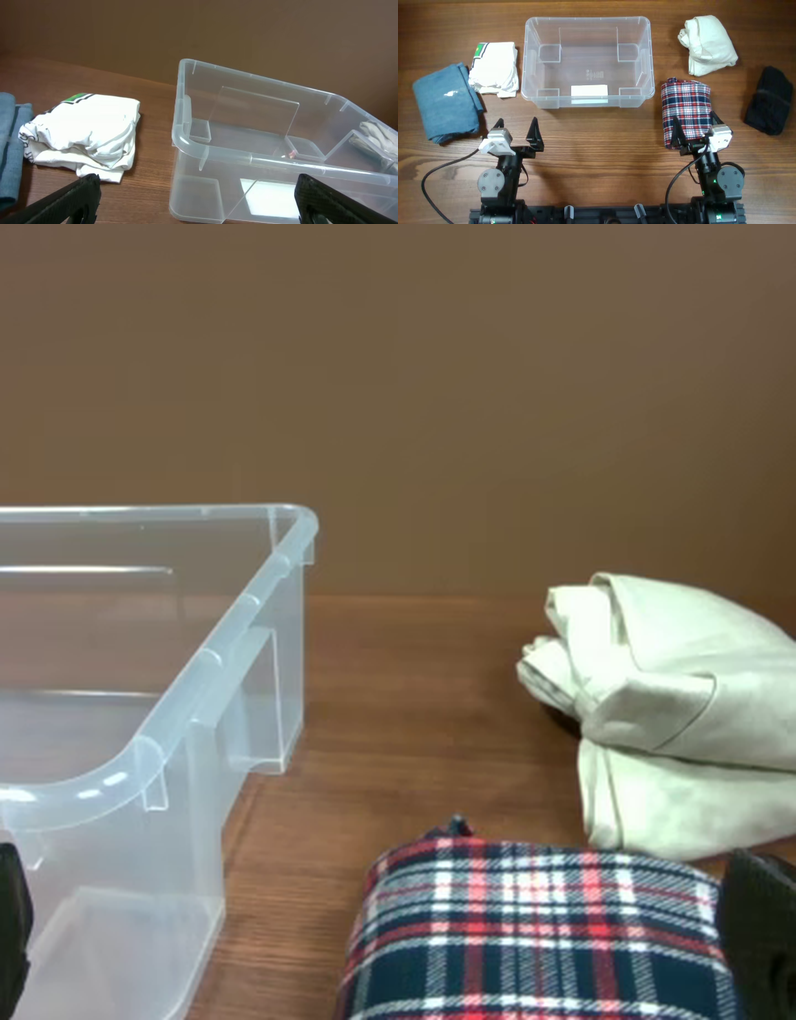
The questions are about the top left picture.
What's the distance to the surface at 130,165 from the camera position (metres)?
0.30 metres from the camera.
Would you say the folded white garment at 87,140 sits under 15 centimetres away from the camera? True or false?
False
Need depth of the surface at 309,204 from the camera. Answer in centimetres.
The depth is 8 centimetres.
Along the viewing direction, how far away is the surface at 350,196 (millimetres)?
Approximately 270 millimetres.
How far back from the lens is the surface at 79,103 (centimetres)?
That's 36 centimetres.
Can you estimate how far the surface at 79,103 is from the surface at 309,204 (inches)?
Close to 15 inches.
